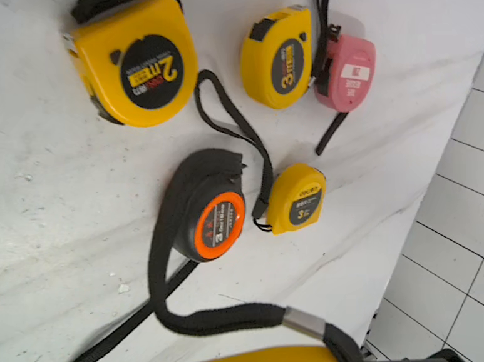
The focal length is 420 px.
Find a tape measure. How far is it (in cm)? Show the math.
Pixel: (130, 45)
Edges: (79, 73), (186, 24)
Span in pixels = √((186 - 79)² + (73 - 24)²) = 118 px
Real span ≈ 5.8 cm
Depth = focal length · real span / span in pixels = 420 · 5.8 / 118 = 20.6 cm
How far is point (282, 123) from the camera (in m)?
0.343
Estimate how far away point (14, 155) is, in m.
0.208
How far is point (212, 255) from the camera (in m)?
0.282
